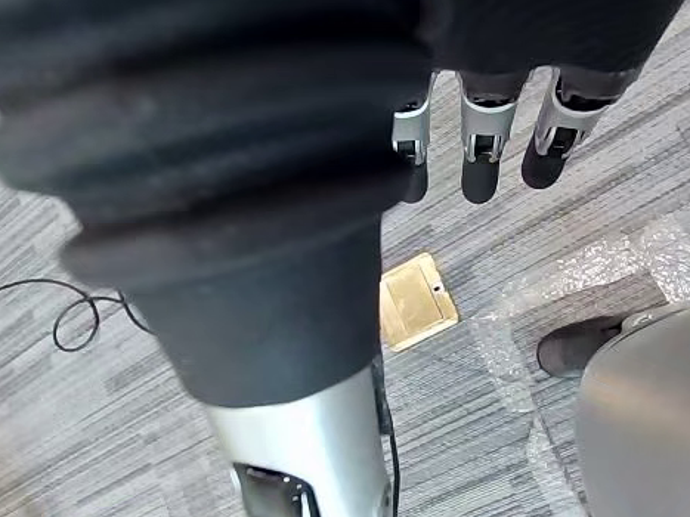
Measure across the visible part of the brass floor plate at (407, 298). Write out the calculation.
Actual size ≈ 11.3 cm
Opposite edges: (393, 269), (427, 337)
Size in pixels = √((427 - 393)² + (337 - 269)²) = 76 px
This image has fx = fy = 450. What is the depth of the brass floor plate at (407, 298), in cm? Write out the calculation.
Distance = focal length × actual size / size in pixels = 450 × 11.3 / 76 = 66.9 cm
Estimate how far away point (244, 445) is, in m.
0.06
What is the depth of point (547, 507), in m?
0.59
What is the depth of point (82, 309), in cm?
86.6
